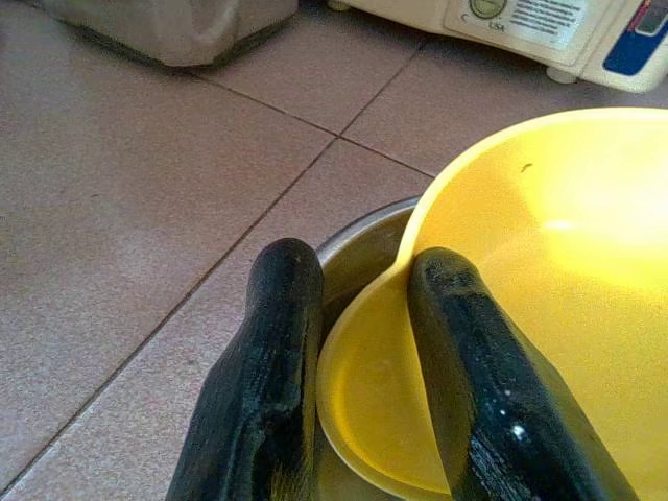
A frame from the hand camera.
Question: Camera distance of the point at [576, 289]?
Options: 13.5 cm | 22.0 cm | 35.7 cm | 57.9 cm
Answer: 13.5 cm

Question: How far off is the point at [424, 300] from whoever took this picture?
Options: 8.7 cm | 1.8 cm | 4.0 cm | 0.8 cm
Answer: 8.7 cm

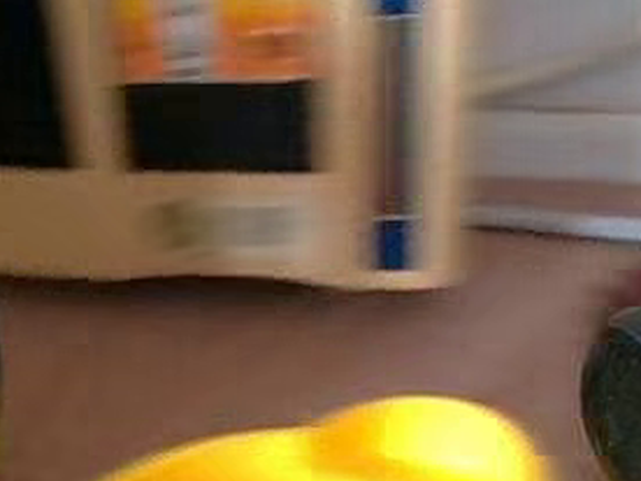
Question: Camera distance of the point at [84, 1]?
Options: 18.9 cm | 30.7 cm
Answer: 30.7 cm

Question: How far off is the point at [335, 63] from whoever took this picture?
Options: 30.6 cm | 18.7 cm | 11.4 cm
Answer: 30.6 cm

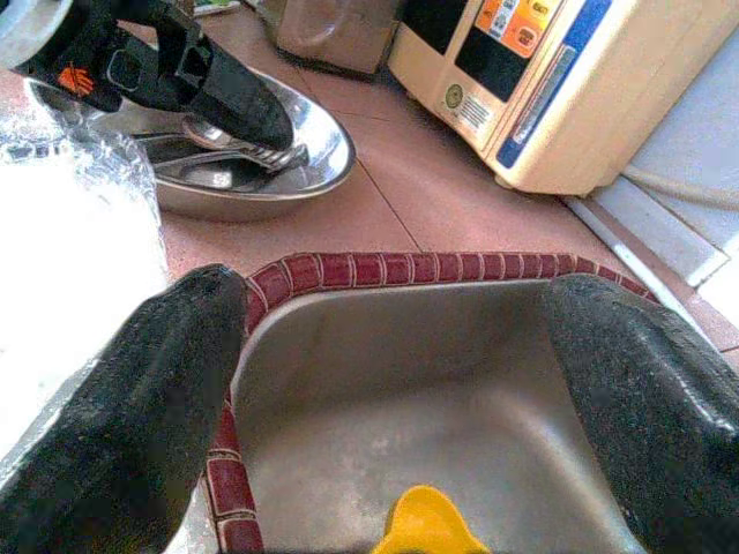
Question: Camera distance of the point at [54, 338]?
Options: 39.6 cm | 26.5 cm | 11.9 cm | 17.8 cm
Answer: 11.9 cm

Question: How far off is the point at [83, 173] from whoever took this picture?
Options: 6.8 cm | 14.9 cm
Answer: 14.9 cm

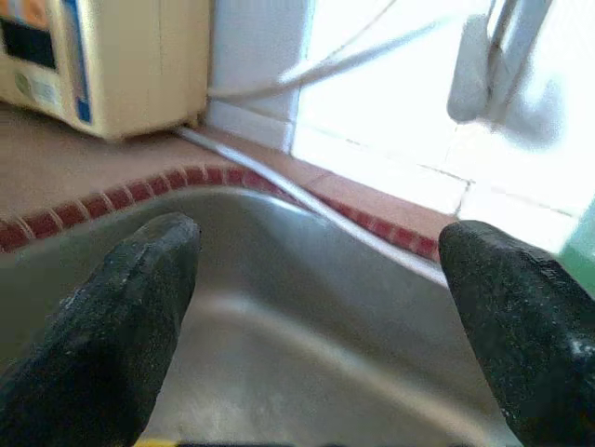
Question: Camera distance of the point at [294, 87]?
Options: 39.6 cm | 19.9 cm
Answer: 39.6 cm

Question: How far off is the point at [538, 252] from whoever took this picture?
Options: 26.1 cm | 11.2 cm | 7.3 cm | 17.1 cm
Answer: 7.3 cm

